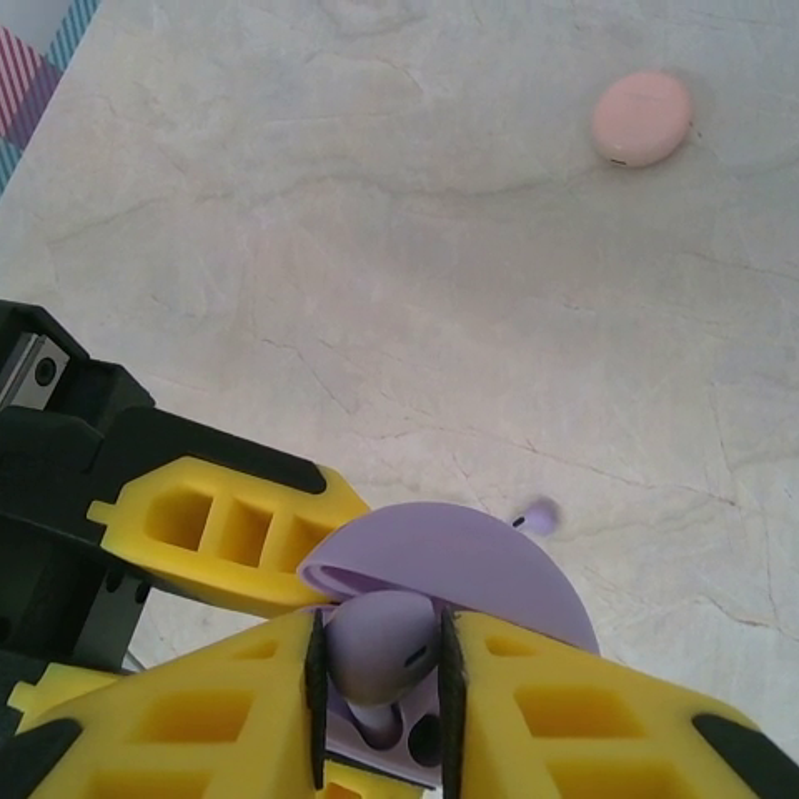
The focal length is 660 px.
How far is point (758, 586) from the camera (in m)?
0.295
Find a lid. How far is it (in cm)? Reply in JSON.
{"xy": [488, 566], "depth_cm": 10.0}
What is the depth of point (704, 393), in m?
0.319
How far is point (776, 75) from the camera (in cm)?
33.0
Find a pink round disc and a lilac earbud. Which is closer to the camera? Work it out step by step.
Pink round disc: at (643, 117), depth ≈ 33.7 cm
Lilac earbud: at (380, 635), depth ≈ 8.9 cm
Depths: 8.9 < 33.7
Closer to the camera: lilac earbud
